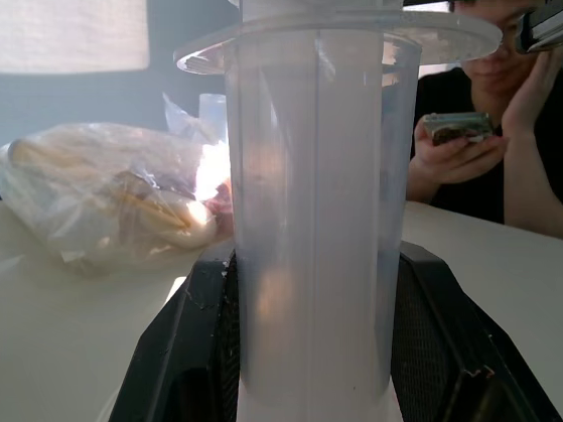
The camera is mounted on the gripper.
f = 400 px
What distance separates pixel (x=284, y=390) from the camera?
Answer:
8 centimetres.
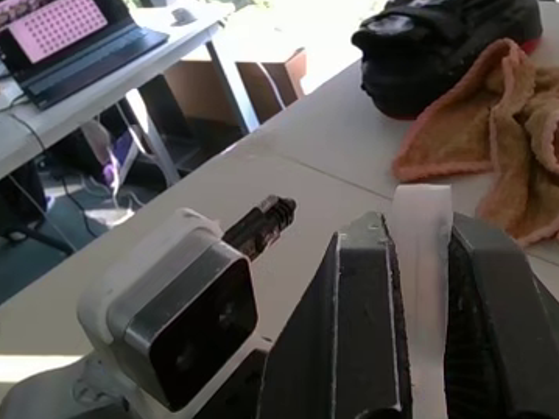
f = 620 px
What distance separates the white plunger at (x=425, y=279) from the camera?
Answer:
9 centimetres.
